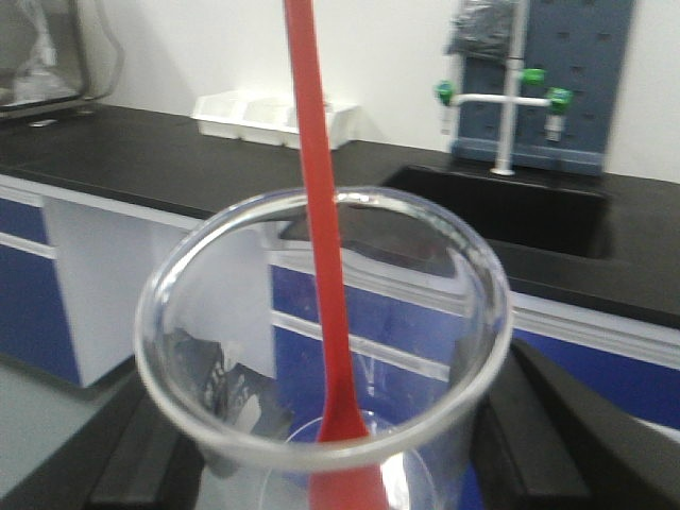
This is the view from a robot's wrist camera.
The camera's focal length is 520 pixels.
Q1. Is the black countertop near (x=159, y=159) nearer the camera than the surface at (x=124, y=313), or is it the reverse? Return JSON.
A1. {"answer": "black countertop near (x=159, y=159)"}

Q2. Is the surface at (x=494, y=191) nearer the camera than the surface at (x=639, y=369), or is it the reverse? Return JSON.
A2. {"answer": "surface at (x=639, y=369)"}

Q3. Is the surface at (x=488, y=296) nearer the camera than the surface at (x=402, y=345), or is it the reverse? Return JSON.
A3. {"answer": "surface at (x=488, y=296)"}

